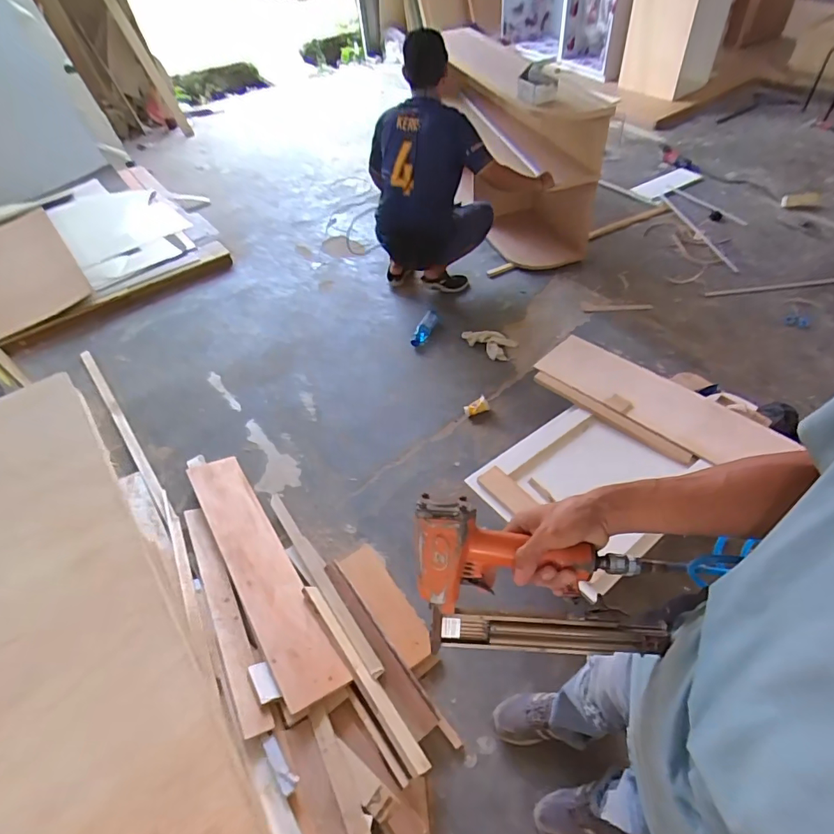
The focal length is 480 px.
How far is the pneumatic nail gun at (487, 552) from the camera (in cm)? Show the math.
Opposite edges: (417, 556), (642, 561)
Actual size ~ 25.2 cm
Size in pixels = sqrt((642 - 417)**2 + (561 - 556)**2) = 225 px
Depth = focal length * actual size / size in pixels = 480 * 25.2 / 225 = 53.8 cm
